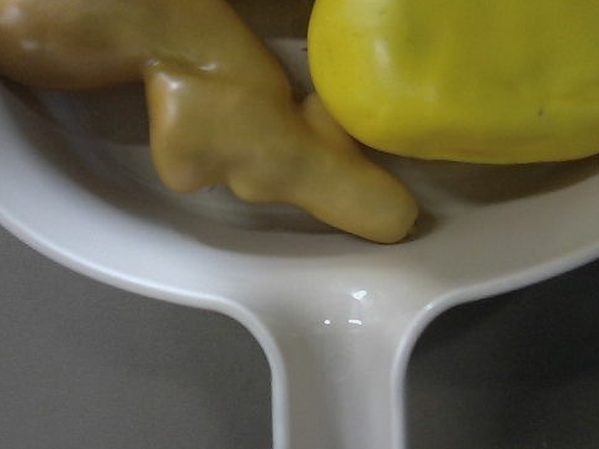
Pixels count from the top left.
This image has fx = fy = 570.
Can you tell how far the spot at pixel (309, 271) is from the camera? Report lengths in inches. Just the number.
Answer: 6.1
what depth is the spot at pixel (346, 210) at
Report lengths in inches. Just the number.
Answer: 6.4
quick q: the spot at pixel (33, 7) farther from cam than the spot at pixel (279, 422)? Reply YES or NO.
Answer: YES
What's the z-distance of the spot at pixel (258, 213) from the camera? Report lengths in inches. Just the number.
Answer: 7.2
Which is further off, the spot at pixel (41, 14) or the spot at pixel (301, 417)?
Answer: spot at pixel (41, 14)
